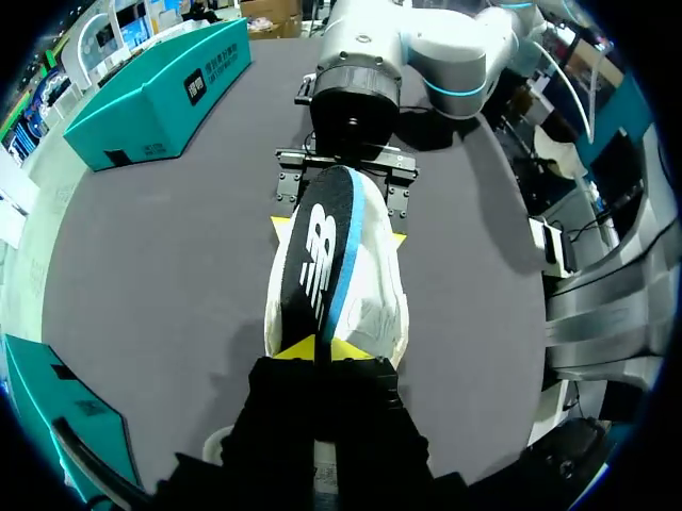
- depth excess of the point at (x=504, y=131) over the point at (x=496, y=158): 1367 mm
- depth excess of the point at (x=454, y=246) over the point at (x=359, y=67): 144 mm
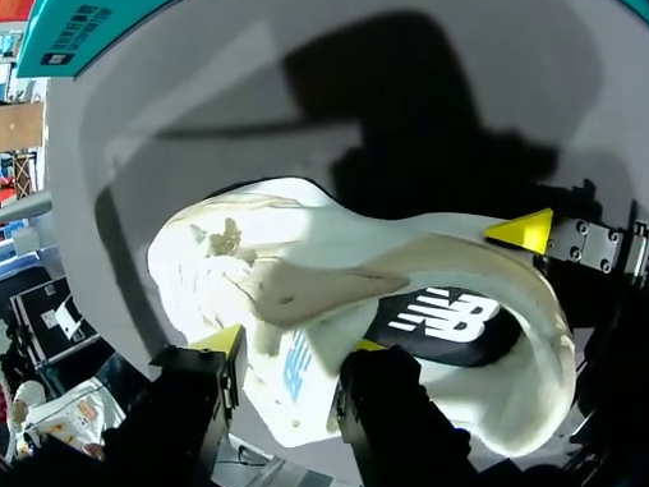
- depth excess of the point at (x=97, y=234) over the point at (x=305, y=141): 163 mm
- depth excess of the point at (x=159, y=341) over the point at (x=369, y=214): 166 mm
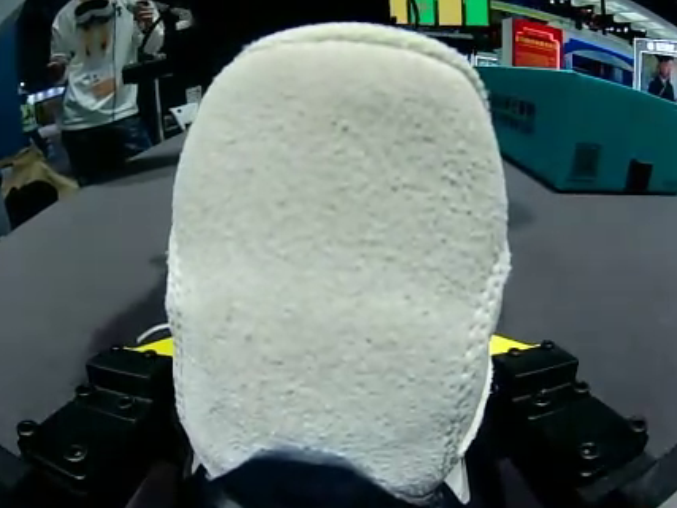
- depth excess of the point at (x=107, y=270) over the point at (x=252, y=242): 147 mm
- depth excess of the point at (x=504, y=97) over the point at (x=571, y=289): 248 mm
